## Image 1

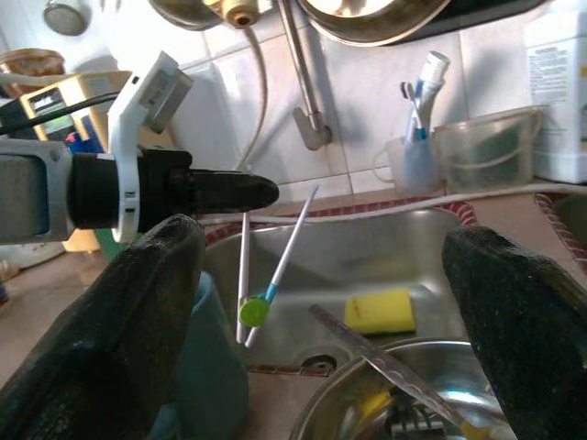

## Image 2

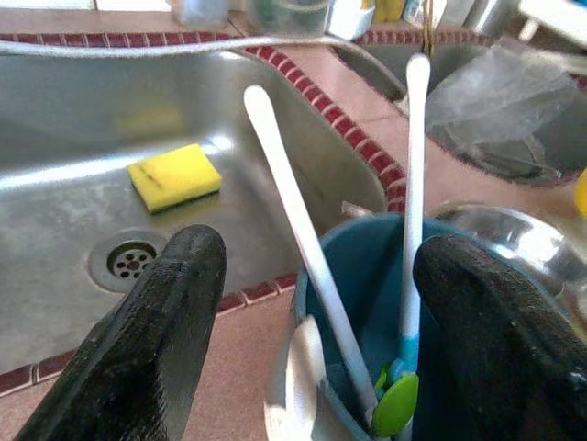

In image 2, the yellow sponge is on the left.
